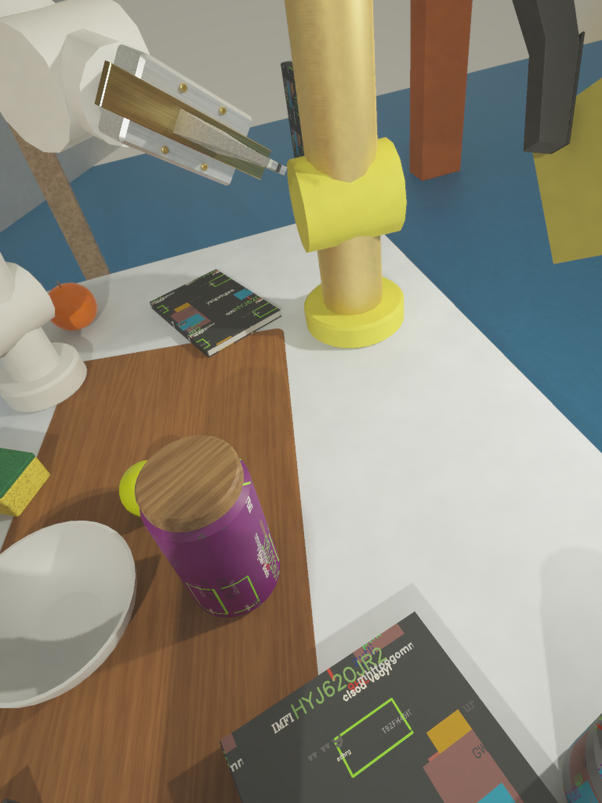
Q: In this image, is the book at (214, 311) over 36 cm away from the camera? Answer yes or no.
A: yes
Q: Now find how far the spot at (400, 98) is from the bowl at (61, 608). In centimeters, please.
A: roughly 496 cm
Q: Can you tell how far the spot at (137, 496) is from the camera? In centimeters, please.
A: roughly 34 cm
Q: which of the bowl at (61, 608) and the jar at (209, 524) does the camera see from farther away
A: the bowl
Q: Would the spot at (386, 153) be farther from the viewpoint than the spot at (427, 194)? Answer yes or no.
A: no
